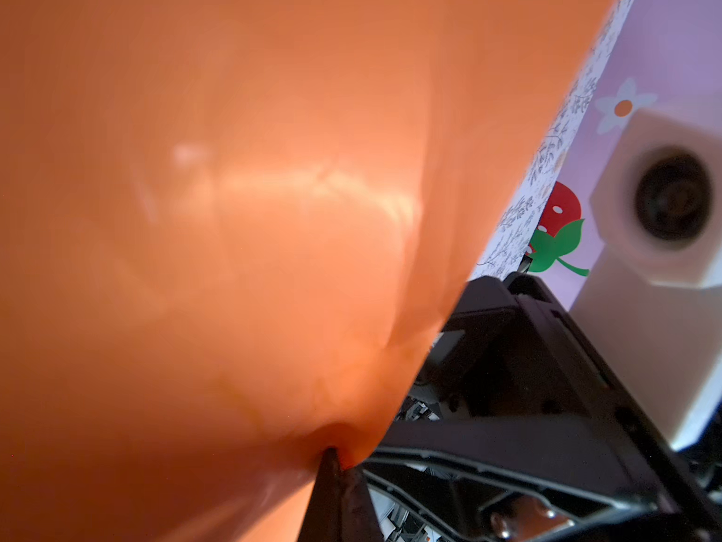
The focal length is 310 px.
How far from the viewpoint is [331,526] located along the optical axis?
6.3 centimetres

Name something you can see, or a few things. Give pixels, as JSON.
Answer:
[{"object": "paper", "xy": [197, 232]}]

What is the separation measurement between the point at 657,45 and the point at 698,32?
0.100 ft

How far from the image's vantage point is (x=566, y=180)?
0.489m

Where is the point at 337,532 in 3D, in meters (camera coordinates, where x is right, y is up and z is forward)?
(-0.005, -0.050, 0.062)

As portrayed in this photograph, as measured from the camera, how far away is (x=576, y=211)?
498 mm

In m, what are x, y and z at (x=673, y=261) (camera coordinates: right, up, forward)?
(0.068, 0.002, 0.073)

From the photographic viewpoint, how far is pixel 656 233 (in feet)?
0.252

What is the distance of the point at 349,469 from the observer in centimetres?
8.0

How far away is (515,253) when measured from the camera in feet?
1.551

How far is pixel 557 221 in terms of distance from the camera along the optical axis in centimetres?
51.9

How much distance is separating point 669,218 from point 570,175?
486 mm

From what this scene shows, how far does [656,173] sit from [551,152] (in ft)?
1.166

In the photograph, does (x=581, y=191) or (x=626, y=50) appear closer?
(x=626, y=50)

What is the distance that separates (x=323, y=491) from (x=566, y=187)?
0.549 m

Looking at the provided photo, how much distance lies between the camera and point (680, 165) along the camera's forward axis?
0.239 ft
